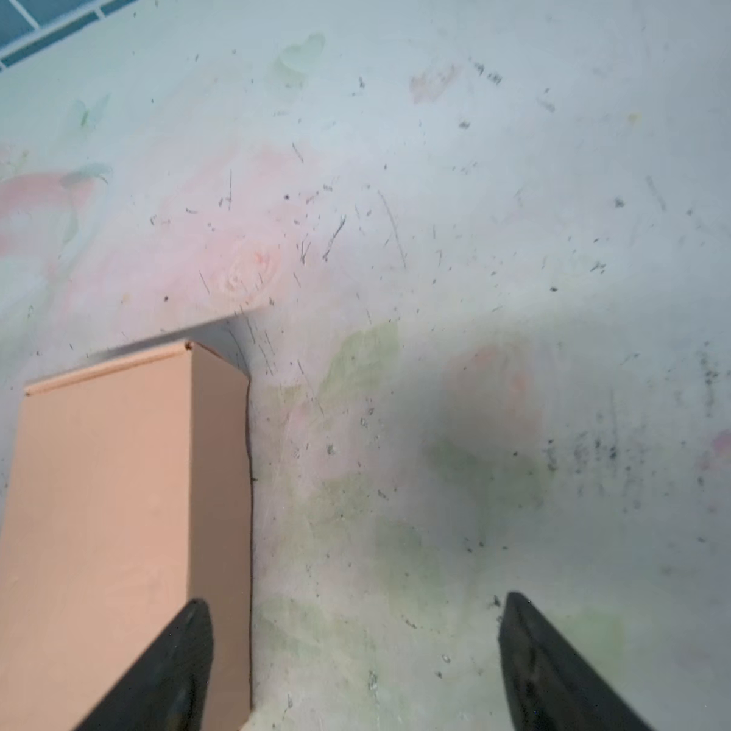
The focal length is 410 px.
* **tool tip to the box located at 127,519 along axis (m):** 0.067
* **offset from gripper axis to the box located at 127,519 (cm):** 9.0 to the left and 3.6 down
